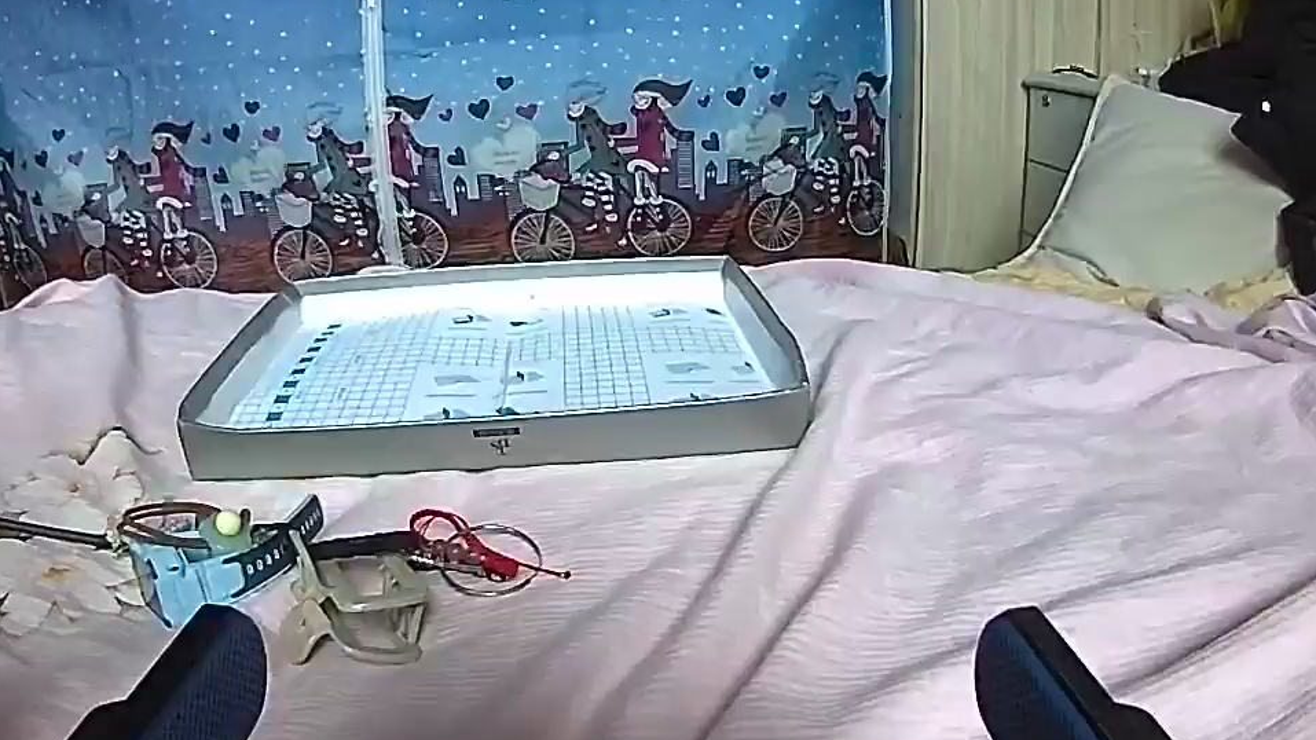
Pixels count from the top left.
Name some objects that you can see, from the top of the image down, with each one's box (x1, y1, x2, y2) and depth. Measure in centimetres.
white pillow: [1031, 77, 1290, 292], 79.5 cm
shallow grey box: [179, 257, 811, 480], 43.8 cm

